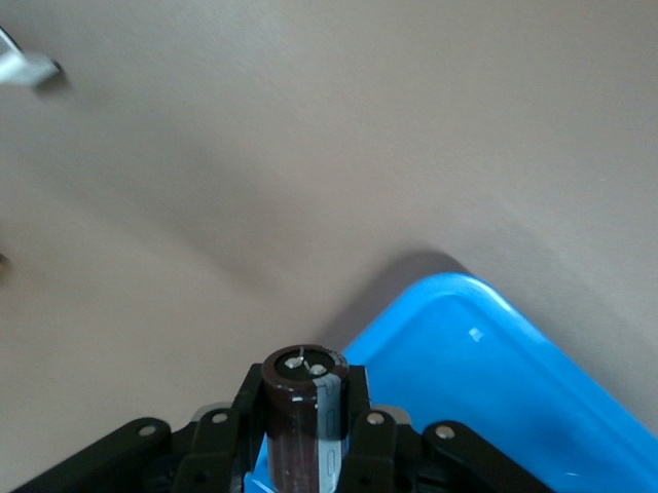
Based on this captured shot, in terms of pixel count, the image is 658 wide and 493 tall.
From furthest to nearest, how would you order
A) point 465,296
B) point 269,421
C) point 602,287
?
1. point 602,287
2. point 465,296
3. point 269,421

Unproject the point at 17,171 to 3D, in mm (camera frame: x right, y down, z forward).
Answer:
(-215, -54, 270)

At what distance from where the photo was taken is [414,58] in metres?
0.24

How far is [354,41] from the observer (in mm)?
237

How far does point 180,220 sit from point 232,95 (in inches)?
3.54

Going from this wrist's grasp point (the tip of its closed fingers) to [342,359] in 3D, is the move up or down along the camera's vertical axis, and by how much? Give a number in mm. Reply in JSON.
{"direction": "up", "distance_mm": 23}

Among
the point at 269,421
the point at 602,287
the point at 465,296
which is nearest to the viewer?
the point at 269,421

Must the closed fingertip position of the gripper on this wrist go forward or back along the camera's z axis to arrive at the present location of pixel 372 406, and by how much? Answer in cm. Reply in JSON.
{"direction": "back", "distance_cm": 3.2}

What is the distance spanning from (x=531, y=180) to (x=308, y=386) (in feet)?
0.66

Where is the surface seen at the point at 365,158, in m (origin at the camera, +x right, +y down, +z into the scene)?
(0.021, -0.058, 0.253)

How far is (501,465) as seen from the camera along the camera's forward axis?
0.10 metres

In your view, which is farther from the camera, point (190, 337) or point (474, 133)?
point (190, 337)

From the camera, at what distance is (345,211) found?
0.26 m

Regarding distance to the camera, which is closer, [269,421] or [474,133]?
[269,421]

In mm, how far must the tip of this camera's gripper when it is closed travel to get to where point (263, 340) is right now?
130

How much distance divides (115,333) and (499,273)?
0.28m

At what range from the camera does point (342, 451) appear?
139 mm

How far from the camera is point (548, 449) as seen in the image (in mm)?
293

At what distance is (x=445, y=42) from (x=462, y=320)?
0.581ft

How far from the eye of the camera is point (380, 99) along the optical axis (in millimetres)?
244

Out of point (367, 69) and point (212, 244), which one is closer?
point (367, 69)

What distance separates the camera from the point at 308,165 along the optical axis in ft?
0.84

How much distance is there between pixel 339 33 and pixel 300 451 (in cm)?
22.3

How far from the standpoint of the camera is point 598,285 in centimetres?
26.3

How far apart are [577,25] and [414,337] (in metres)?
0.21

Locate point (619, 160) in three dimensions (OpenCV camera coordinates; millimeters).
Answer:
(177, -56, 244)

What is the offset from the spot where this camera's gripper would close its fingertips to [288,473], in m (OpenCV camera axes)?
(-0.005, 0.015, -0.027)
